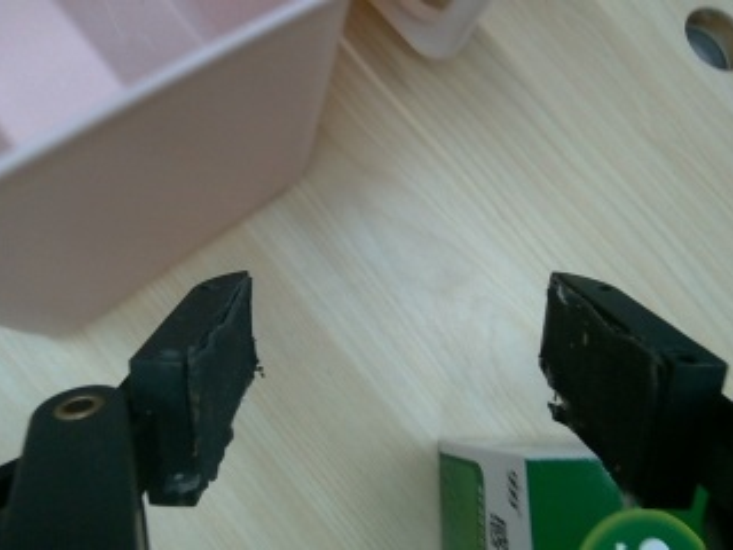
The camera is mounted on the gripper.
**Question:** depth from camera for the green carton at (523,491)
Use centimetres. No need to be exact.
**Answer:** Relative to the camera, the green carton at (523,491) sits at a depth of 15 centimetres.

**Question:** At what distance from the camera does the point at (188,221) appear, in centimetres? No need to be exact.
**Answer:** The point at (188,221) has a depth from the camera of 19 centimetres.

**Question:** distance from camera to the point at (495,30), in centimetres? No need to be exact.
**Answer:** Measured from the camera, the point at (495,30) is 29 centimetres away.

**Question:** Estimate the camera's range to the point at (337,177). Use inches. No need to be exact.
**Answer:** The range from the camera to the point at (337,177) is 10 inches.

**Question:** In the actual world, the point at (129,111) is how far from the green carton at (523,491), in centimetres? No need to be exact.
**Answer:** A straight line from the point at (129,111) to the green carton at (523,491) would be 15 centimetres long.

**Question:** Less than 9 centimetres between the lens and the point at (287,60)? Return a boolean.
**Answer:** false

